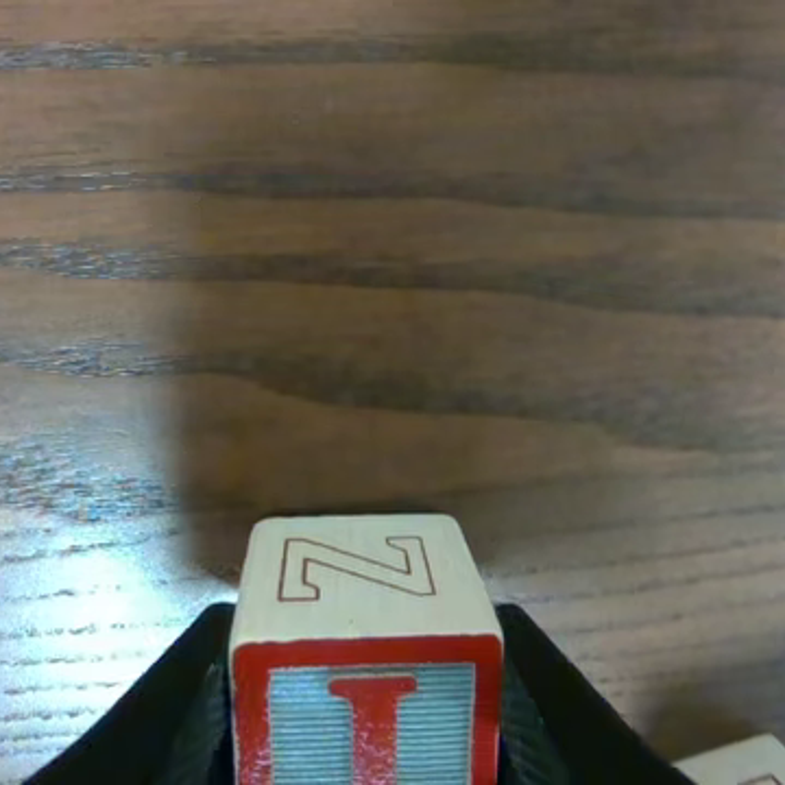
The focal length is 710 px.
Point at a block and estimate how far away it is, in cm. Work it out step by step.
Location: (365, 650)
Edge pixels: (230, 649), (502, 649)
Span in pixels = 502 - 230 = 272 px
Real span: about 3.0 cm
Depth = focal length * real span / span in pixels = 710 * 3.0 / 272 = 7.8 cm
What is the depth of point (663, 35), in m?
0.094
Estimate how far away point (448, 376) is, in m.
0.102
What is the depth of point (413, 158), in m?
0.095
